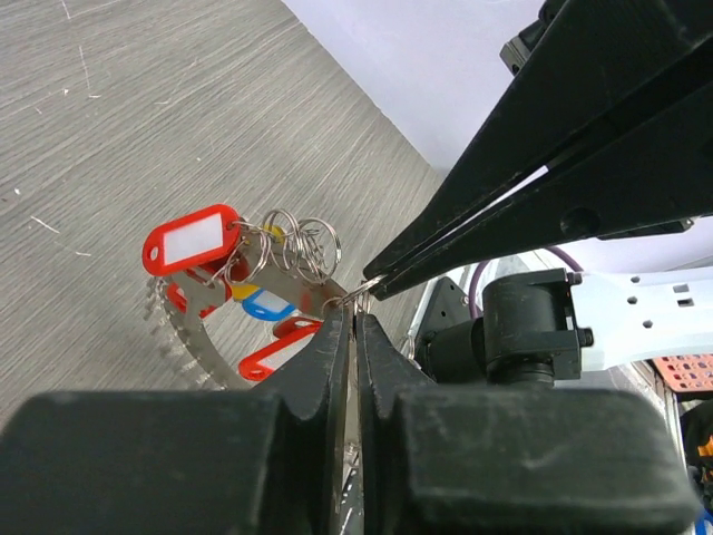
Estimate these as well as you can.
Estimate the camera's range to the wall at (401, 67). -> It's roughly 55.5 centimeters from the lens.
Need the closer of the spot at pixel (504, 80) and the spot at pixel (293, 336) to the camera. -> The closer one is the spot at pixel (293, 336).
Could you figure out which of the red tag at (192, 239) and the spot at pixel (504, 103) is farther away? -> The red tag at (192, 239), I'd say.
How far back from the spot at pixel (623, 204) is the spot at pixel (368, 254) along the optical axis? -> The spot at pixel (368, 254) is farther by 33.6 centimeters.
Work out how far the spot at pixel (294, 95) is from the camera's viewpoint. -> Its depth is about 45.0 centimeters.
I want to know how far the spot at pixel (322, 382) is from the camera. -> 8.4 centimeters.
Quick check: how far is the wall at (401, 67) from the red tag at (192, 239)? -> 47.5 centimeters or so.
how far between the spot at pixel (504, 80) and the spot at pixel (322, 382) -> I get 53.8 centimeters.
